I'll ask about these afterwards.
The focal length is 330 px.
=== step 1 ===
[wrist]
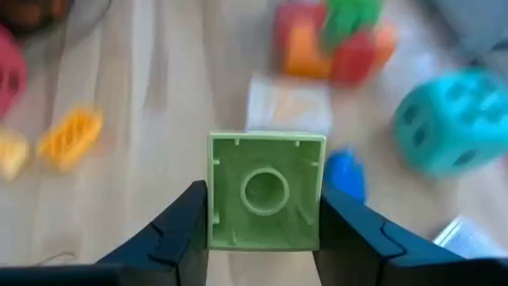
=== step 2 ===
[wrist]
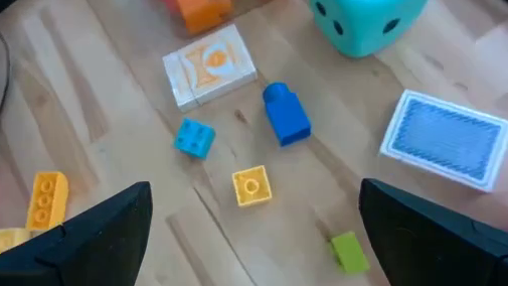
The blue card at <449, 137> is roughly 6.6 centimetres across.
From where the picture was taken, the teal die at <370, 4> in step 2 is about 26.6 centimetres away.
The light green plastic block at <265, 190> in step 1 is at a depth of 9.2 centimetres.
